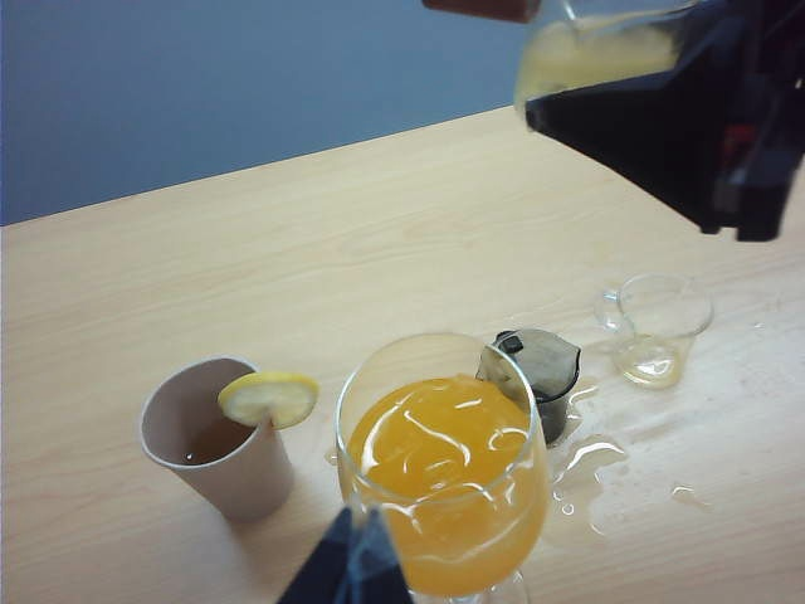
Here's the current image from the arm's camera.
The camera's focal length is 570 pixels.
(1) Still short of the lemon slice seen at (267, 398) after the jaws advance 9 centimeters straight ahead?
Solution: yes
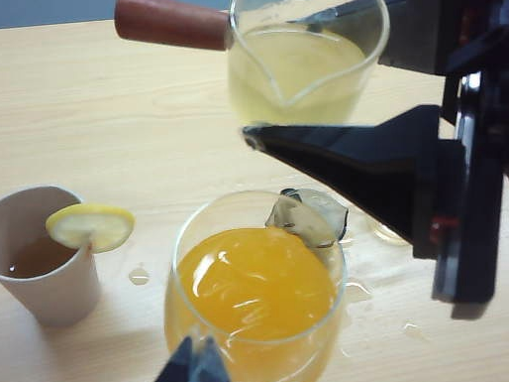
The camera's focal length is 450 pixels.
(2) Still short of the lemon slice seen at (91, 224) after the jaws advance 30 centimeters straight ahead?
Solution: no
